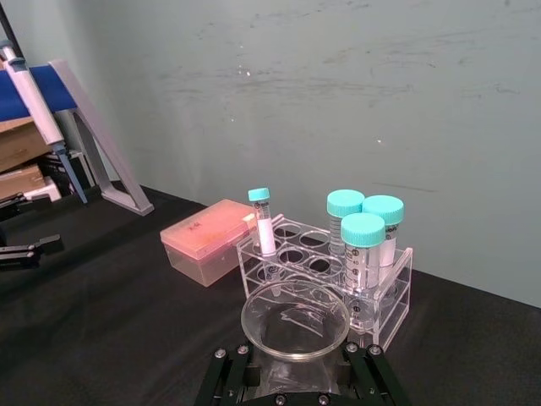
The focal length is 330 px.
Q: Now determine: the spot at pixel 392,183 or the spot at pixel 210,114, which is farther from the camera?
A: spot at pixel 210,114
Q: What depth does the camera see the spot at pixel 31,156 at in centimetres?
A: 161
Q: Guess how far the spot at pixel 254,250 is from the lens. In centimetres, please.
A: 35
